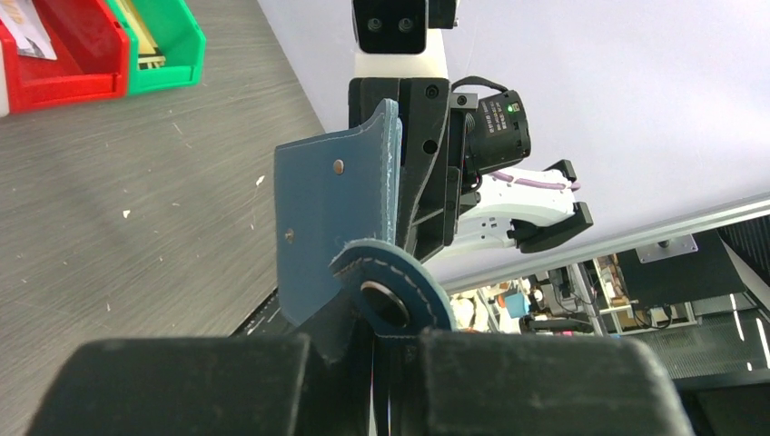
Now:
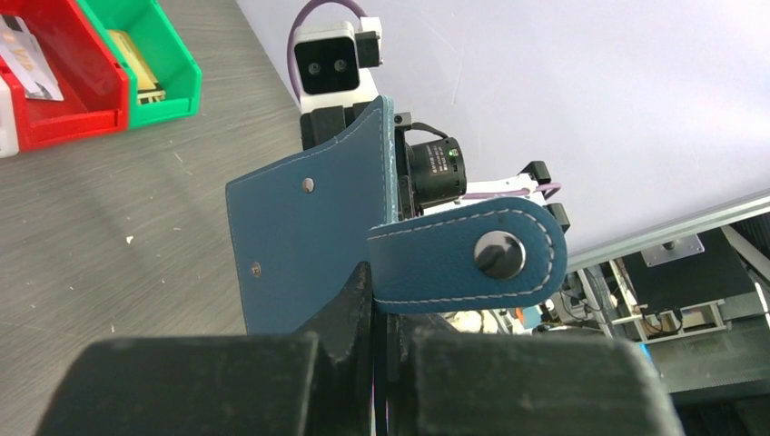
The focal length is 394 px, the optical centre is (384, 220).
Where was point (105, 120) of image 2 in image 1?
[102, 84]
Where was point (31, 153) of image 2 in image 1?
[22, 116]
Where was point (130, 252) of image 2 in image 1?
[126, 227]
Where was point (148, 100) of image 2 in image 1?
[147, 65]
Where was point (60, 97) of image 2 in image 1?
[53, 56]
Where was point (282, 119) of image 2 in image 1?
[285, 94]
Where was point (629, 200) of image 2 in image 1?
[631, 197]
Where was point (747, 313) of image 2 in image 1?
[717, 310]
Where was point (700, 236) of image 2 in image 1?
[695, 236]
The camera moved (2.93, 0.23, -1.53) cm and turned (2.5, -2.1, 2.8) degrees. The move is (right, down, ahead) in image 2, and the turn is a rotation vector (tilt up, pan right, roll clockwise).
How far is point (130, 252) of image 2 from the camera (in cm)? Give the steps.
Match in image 1: (126, 227)
Lens distortion: small
With the camera's turn undone = (126, 227) rotated by (-2.5, 2.1, -2.8) degrees = (147, 256)
Disparity in x = 147 − 130 = 17 px
Pixels from centre = 147 − 384 = -237 px
Depth = (focal length × move right − pixels from centre × move ahead) / disparity = (394 × 2.93 − (-237) × (-1.53)) / 17 = (1154.42 − 362.61) / 17 = 791.81 / 17 = 46.6 cm
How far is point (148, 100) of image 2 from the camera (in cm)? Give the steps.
Match in image 1: (147, 65)
Lens distortion: small
With the camera's turn undone = (147, 65) rotated by (-2.5, 2.1, -2.8) degrees = (163, 98)
Disparity in x = 163 − 148 = 15 px
Pixels from centre = 163 − 384 = -221 px
Depth = (focal length × move right − pixels from centre × move ahead) / disparity = (394 × 2.93 − (-221) × (-1.53)) / 15 = (1154.42 − 338.13) / 15 = 816.29 / 15 = 54.4 cm
